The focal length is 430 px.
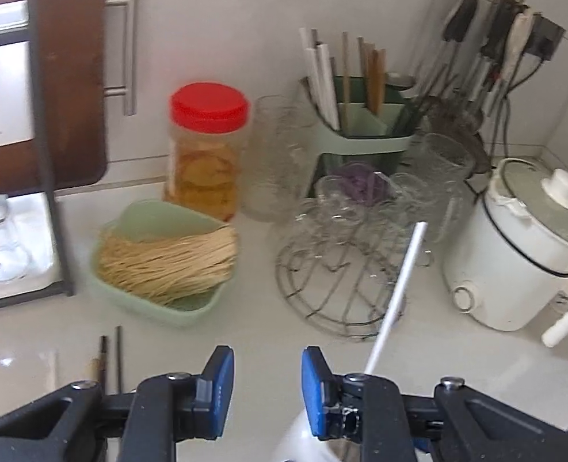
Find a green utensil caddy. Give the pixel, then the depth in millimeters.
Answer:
(356,125), 592 millimeters

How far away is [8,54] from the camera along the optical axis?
0.248 metres

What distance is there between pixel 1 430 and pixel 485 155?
2.406 ft

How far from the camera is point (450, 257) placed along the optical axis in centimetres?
58.6

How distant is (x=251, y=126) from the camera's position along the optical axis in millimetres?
517

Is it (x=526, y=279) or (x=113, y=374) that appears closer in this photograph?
(x=113, y=374)

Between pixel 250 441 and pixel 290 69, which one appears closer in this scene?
pixel 250 441

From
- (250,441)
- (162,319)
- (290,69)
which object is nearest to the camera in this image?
(250,441)

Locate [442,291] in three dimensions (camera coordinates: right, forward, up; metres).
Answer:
(0.228, 0.584, -0.083)

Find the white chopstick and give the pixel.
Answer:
(396, 298)

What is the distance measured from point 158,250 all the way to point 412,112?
1.392 ft

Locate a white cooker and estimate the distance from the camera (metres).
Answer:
(529, 252), 0.459 metres

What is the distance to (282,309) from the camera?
496 mm

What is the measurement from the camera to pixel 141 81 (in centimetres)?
48.4

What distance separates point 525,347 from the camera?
541mm

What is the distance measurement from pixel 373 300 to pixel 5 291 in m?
0.440

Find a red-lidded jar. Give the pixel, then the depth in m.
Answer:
[206, 154], 0.481 m

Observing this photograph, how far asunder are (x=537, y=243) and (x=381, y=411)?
457 mm

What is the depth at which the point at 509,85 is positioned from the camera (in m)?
0.778

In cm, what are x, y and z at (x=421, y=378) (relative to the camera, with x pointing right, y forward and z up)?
(16.3, 46.9, -17.1)

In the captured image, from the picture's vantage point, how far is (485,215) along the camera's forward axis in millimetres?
511
